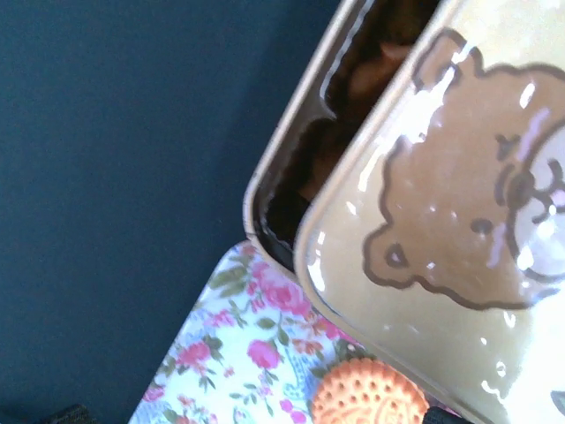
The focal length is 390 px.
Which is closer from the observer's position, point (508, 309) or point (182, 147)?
point (508, 309)

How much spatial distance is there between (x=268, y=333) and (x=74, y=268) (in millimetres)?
123

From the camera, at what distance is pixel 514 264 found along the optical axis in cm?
9.1

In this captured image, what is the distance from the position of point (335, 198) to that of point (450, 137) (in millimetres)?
29

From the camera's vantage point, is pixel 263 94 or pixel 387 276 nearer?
pixel 387 276

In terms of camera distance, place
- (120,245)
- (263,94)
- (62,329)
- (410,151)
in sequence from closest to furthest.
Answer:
(410,151) → (263,94) → (120,245) → (62,329)

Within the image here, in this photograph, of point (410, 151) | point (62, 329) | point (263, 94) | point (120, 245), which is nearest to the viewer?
point (410, 151)

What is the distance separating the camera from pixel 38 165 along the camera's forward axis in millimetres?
215

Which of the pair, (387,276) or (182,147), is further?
(182,147)

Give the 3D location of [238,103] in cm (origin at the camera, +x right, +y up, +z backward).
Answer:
(-2.0, 4.9, -17.3)

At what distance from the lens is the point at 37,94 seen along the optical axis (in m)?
0.21

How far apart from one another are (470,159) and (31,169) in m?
0.23

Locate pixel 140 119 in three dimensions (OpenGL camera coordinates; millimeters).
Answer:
(-72, 47, -190)

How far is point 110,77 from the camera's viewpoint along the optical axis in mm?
192

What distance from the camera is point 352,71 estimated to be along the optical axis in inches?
4.36

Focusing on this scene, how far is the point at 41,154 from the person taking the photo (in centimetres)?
21.3

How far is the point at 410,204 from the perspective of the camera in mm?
94

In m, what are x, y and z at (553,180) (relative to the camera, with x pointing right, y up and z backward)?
(0.058, 0.007, -0.086)

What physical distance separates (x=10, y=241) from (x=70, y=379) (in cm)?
9.4

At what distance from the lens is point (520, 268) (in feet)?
0.30

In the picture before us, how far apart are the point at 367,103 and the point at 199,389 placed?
16.2cm

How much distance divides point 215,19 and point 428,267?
0.14m

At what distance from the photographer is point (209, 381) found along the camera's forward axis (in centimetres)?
19.1
